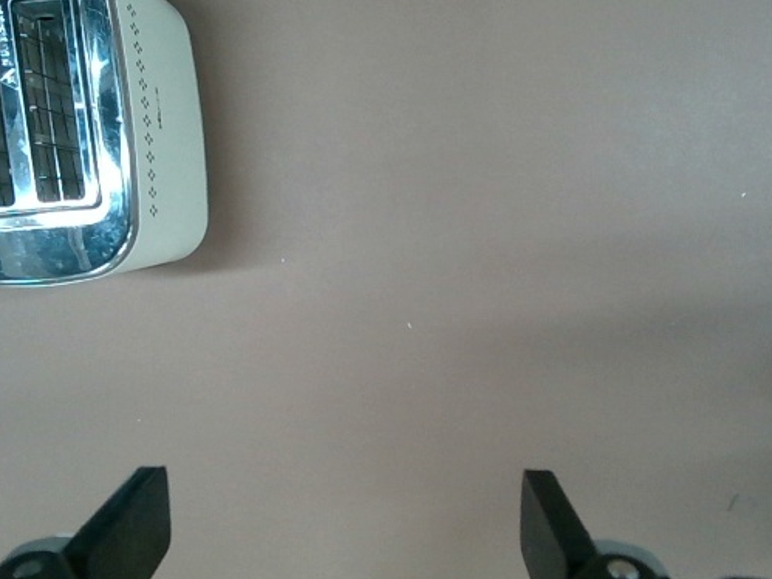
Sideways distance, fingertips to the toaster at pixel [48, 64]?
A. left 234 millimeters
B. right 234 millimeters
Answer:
A
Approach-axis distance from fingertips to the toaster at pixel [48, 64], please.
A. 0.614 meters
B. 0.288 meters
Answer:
B
